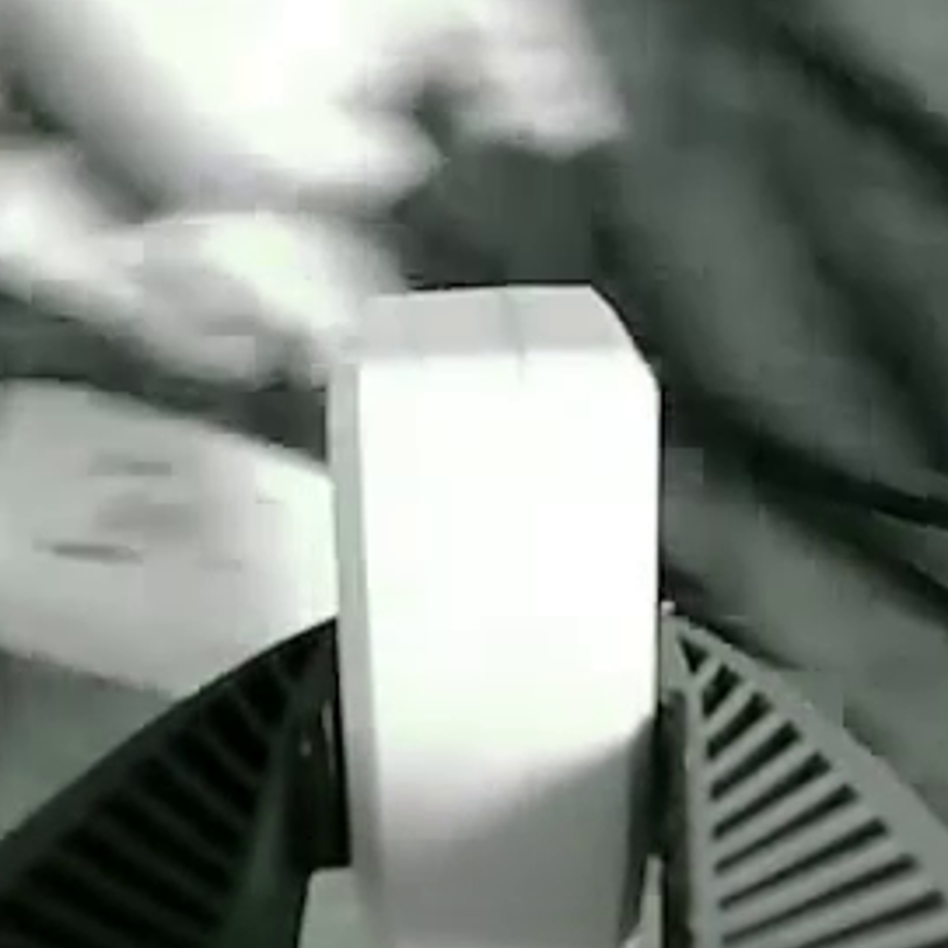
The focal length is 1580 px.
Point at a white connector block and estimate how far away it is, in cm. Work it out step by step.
Location: (491, 411)
Edges: (341, 669), (655, 669)
Span in the image = 655 - 341 = 314 px
Physical span ≈ 2.3 cm
Depth = focal length · physical span / span in the image = 1580 · 2.3 / 314 = 11.6 cm
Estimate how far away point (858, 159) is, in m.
0.19
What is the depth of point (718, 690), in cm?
12.1
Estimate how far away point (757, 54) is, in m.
0.19
